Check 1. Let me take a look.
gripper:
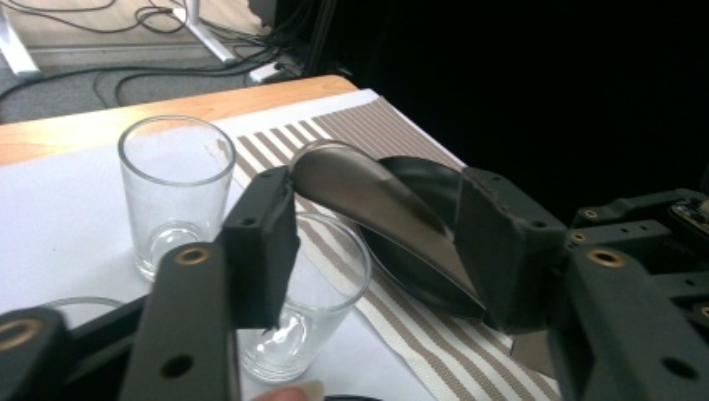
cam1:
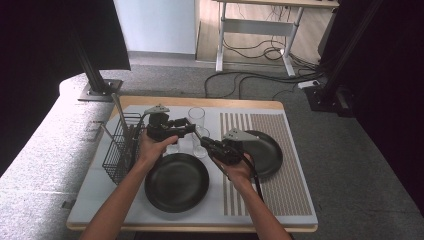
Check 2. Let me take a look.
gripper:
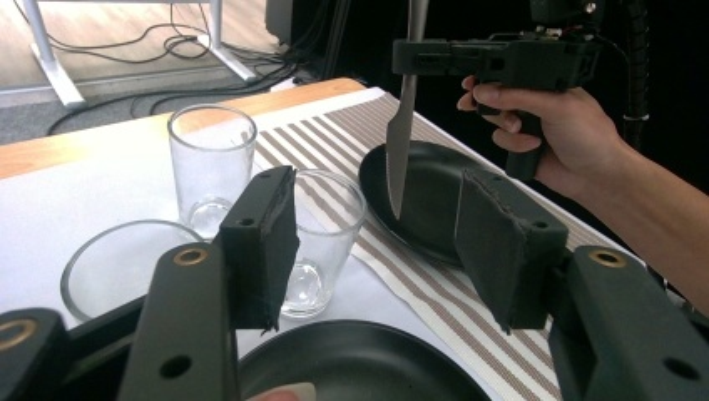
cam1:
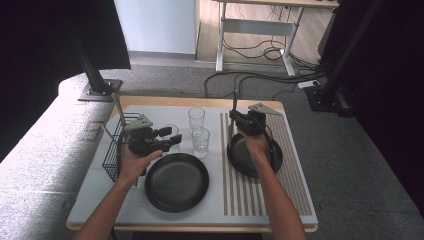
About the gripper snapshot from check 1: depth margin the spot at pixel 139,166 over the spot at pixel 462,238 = 0.110 meters
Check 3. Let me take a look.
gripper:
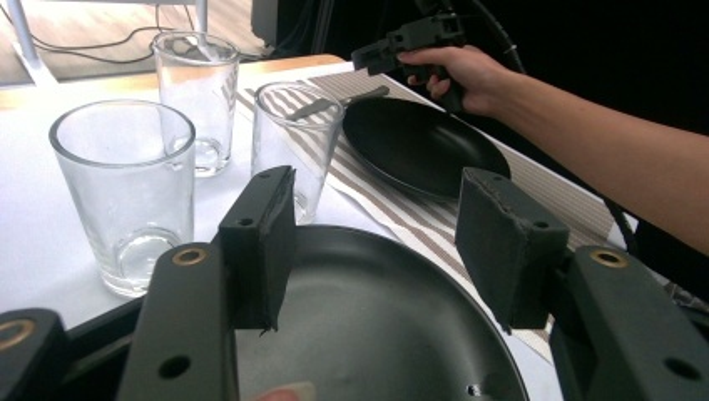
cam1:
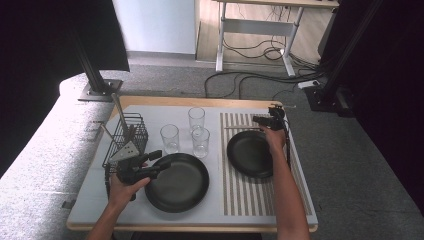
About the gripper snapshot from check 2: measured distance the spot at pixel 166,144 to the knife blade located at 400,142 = 0.272 meters
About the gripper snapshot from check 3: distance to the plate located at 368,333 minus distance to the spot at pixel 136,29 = -1.784 meters
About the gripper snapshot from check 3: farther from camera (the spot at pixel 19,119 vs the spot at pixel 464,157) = the spot at pixel 464,157
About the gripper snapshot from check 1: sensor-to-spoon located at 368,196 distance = 0.123 meters
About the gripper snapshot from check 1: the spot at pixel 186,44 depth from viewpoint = 1.722 meters
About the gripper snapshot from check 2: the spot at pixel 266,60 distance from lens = 2.040 meters
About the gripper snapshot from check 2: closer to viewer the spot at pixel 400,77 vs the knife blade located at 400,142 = the knife blade located at 400,142
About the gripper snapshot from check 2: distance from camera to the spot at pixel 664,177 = 0.250 meters
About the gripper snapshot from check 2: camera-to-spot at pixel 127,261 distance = 0.199 meters
